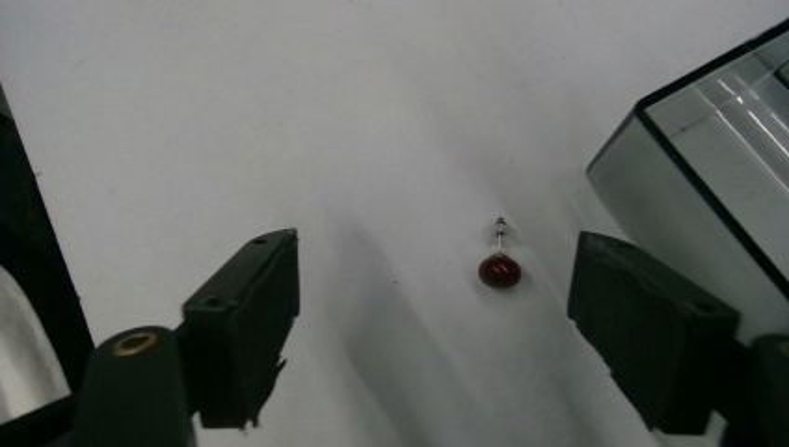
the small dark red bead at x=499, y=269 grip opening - 1.1 cm
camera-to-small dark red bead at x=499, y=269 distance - 10.9 cm
